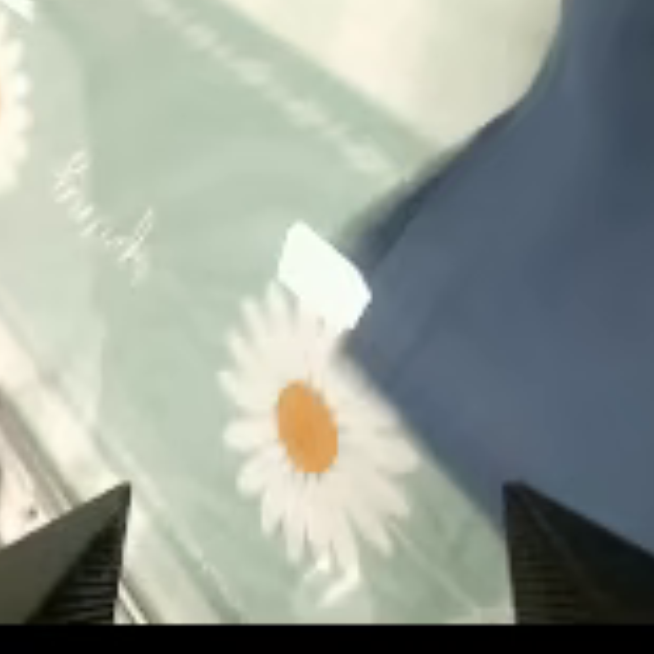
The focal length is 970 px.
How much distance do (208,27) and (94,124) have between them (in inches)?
4.57

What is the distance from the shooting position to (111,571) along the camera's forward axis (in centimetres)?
18.0

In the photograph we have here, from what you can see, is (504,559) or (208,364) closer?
(504,559)

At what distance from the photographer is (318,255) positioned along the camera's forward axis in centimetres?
36.6

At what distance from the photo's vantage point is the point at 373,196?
335 millimetres

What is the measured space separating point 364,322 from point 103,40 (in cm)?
20.9

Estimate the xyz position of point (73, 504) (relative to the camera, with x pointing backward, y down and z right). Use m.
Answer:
(-0.608, 0.112, -0.160)

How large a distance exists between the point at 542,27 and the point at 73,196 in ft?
1.054

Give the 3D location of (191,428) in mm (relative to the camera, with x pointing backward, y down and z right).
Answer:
(-470, 49, -66)

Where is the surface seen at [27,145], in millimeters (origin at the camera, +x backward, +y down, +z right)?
(-555, -105, -173)

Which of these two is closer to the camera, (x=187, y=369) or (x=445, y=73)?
(x=445, y=73)

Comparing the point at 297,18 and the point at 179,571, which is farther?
the point at 179,571

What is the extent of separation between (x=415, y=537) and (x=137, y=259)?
0.681ft

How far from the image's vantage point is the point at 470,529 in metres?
0.333

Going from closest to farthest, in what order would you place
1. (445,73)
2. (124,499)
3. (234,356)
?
1. (124,499)
2. (445,73)
3. (234,356)

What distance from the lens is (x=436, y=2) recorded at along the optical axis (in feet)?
0.955

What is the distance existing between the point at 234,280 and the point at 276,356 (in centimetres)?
3.9

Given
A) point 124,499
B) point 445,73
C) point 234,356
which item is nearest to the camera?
point 124,499

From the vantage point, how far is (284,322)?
1.283 ft

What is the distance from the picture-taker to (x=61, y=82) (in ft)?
1.650

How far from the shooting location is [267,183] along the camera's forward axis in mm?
378

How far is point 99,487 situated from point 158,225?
0.632ft

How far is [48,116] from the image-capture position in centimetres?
52.5
